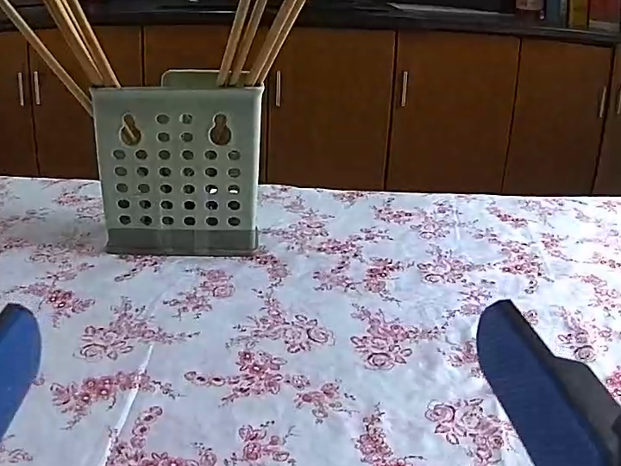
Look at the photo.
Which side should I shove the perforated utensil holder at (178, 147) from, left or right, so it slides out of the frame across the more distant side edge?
left
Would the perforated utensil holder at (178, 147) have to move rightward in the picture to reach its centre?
yes
